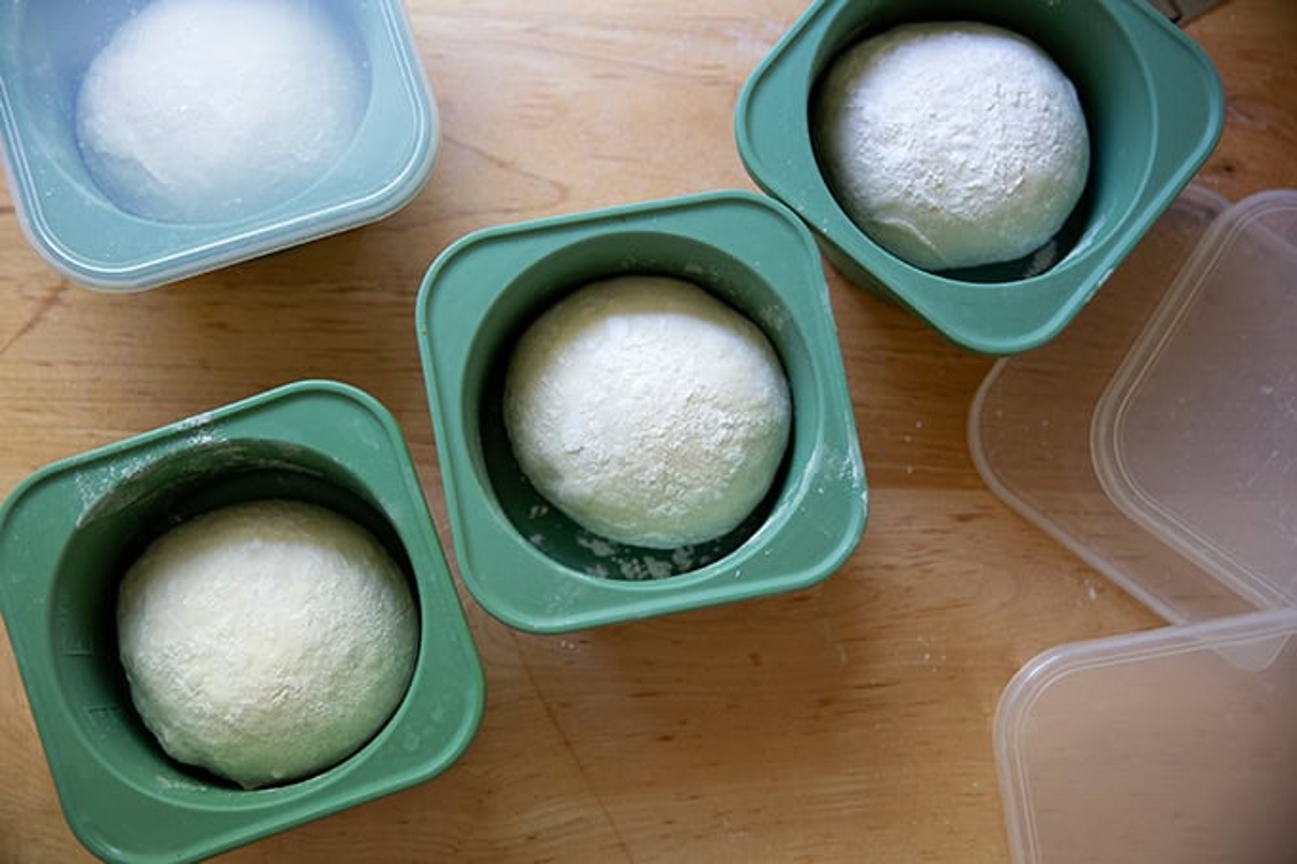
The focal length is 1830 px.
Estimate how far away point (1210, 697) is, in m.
0.67
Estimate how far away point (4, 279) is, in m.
0.65
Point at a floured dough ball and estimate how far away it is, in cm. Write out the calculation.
Position in the image: (266, 639)
Opposite edges: (121, 655), (418, 624)
Apparent size = sqrt((418 - 121)**2 + (655 - 624)**2) = 299 px
Physical size ~ 9.8 cm
Depth = focal length * physical size / apparent size = 1830 * 9.8 / 299 = 60.0 cm
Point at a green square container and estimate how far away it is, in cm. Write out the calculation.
Position in the image: (544, 538)
Opposite edges: (437, 439), (845, 378)
Apparent size = sqrt((845 - 437)**2 + (439 - 378)**2) = 413 px
Physical size ~ 13.3 cm
Depth = focal length * physical size / apparent size = 1830 * 13.3 / 413 = 58.9 cm
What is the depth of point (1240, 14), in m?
0.68
